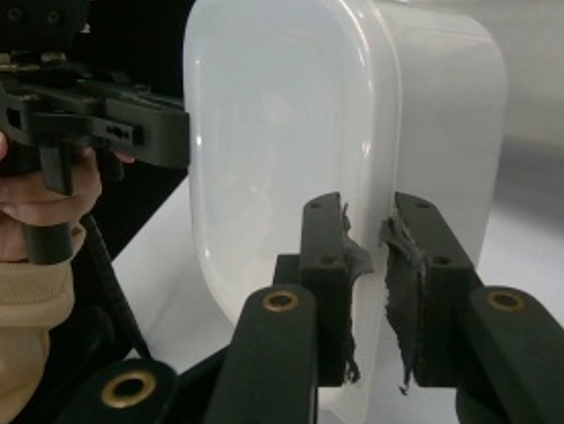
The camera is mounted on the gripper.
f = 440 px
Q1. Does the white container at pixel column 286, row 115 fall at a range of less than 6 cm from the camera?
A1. No

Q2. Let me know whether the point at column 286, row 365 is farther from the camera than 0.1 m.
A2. No

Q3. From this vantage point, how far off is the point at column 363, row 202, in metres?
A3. 0.097 m

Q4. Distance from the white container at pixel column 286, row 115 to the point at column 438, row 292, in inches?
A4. 3.3 in

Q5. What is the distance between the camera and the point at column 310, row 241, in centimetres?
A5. 8.2 cm

